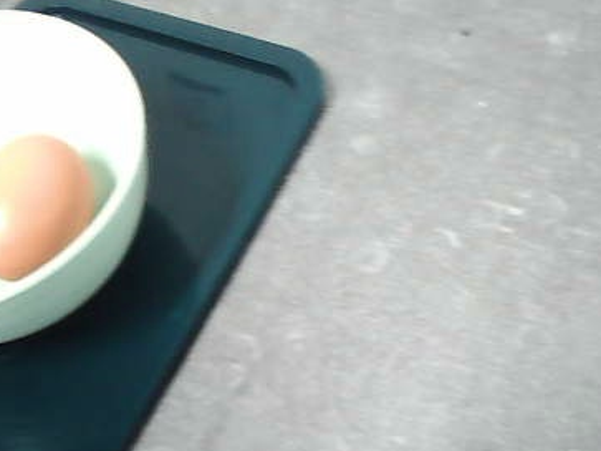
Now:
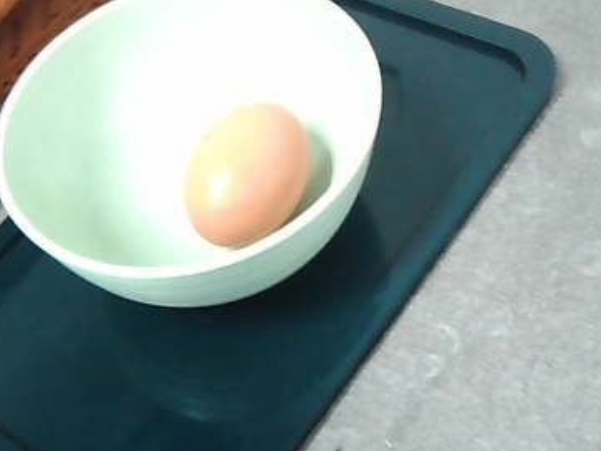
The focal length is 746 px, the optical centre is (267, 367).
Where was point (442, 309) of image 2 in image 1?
[241, 319]
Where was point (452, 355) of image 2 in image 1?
[253, 362]
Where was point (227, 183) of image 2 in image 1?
[6, 218]
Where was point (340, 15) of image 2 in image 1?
[101, 46]
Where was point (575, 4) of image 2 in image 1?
[339, 19]
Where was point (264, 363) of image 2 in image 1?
[71, 393]
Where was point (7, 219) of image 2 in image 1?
out of view
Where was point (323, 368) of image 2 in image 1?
[130, 391]
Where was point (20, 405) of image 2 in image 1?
out of view
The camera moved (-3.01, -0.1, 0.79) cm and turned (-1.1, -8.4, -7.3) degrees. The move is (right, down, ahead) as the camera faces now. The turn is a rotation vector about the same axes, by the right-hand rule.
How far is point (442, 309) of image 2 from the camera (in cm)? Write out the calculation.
In image 1: (241, 319)
Lens distortion: small
With the camera's turn undone = (241, 319) rotated by (1.1, 8.4, 7.3) degrees = (358, 308)
Disparity in x = 358 - 442 = -84 px
Pixels from centre = 358 - 267 = 91 px
Depth = (focal length · move right - pixels from centre · move ahead) / disparity = (746 · (-3.01) - 91 · 0.79) / (-84) = (-2245.46 - 71.89) / (-84) = -2317.35 / (-84) = 27.6 cm
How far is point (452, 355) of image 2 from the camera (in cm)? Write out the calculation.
In image 1: (253, 362)
Lens distortion: small
With the camera's turn undone = (253, 362) rotated by (1.1, 8.4, 7.3) degrees = (364, 353)
Disparity in x = 364 - 452 = -88 px
Pixels from centre = 364 - 267 = 97 px
Depth = (focal length · move right - pixels from centre · move ahead) / disparity = (746 · (-3.01) - 97 · 0.79) / (-88) = (-2245.46 - 76.63) / (-88) = -2322.09 / (-88) = 26.4 cm
